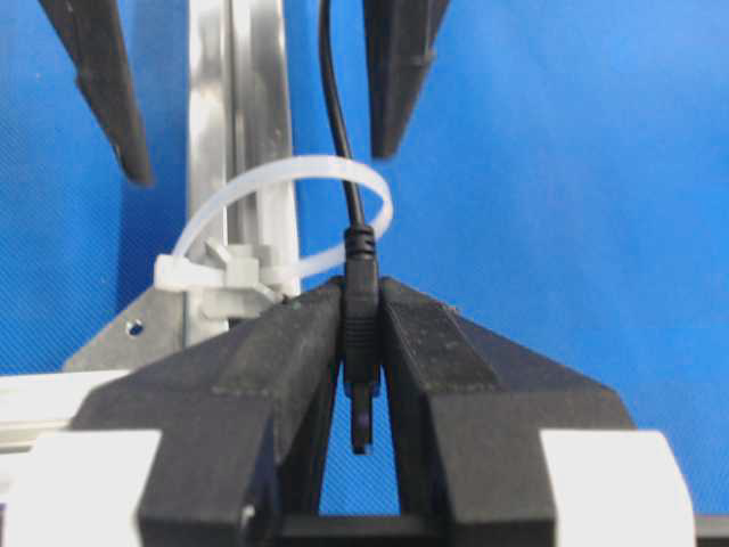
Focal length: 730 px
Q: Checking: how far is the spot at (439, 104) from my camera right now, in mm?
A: 253 millimeters.
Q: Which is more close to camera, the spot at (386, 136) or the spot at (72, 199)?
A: The spot at (386, 136).
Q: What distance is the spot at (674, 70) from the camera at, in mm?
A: 273 millimeters.
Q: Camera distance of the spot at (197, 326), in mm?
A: 178 millimeters.
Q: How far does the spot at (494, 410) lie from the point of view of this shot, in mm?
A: 72 millimeters.
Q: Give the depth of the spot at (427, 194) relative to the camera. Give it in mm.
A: 236 millimeters.
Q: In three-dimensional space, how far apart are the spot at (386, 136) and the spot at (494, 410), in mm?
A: 92 millimeters.
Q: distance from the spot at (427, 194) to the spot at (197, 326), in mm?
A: 94 millimeters.
